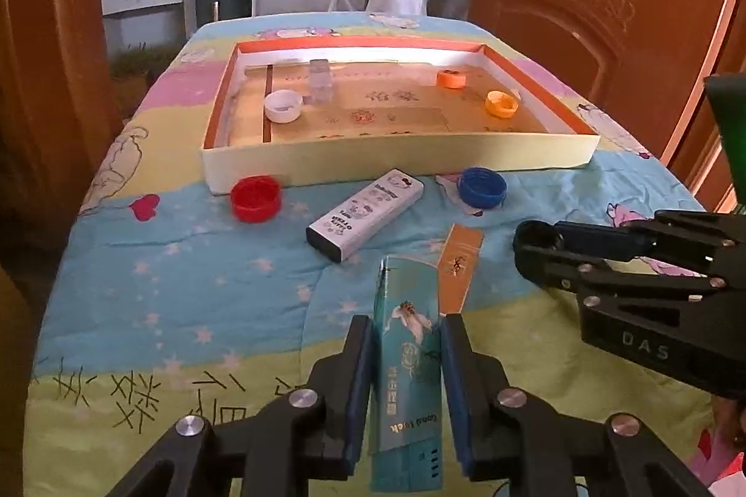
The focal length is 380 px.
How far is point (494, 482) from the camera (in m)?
0.119
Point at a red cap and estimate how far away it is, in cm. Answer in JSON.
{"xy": [254, 197], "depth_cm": 20.4}
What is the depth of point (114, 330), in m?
0.132
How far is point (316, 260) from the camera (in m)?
0.188
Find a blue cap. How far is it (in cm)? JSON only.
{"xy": [481, 189], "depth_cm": 24.2}
